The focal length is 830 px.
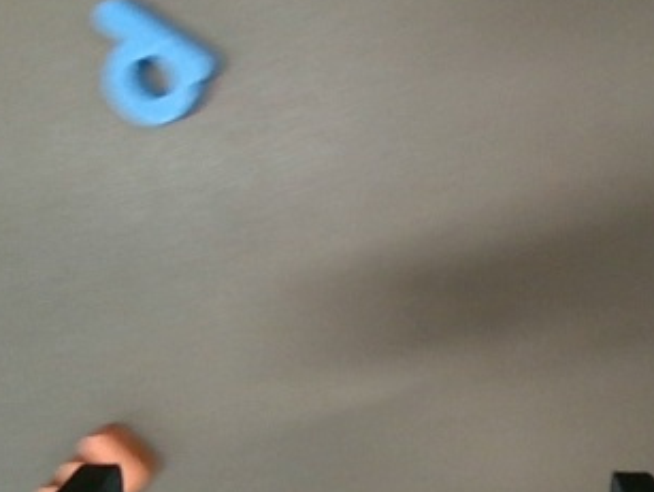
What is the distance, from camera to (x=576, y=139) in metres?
0.210

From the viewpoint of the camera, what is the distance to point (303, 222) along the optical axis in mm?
231

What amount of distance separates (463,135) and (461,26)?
0.028 m

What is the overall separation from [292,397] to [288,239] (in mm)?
46

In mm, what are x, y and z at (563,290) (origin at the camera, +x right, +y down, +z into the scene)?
(64, 12, 220)

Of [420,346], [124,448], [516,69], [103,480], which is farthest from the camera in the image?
[124,448]

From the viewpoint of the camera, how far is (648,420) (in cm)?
22.2

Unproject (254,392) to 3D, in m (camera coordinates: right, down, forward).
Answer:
(-0.020, 0.042, 0.246)

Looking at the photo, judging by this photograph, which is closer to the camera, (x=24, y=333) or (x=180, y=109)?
(x=180, y=109)

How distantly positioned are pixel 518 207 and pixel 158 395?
0.119 metres

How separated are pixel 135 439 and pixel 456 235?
0.115m

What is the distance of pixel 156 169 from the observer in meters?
0.237

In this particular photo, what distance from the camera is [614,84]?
8.07 inches

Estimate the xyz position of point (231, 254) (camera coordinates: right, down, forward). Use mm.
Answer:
(-26, 2, 238)

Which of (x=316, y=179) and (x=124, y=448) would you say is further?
(x=124, y=448)

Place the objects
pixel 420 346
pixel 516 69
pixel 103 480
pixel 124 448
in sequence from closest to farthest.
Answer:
1. pixel 103 480
2. pixel 516 69
3. pixel 420 346
4. pixel 124 448

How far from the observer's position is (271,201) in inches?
9.13

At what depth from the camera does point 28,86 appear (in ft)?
0.787

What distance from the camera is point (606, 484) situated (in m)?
0.229

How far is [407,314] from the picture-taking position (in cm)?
23.1

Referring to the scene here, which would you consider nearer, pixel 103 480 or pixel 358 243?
pixel 103 480

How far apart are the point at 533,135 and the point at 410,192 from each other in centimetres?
3.7
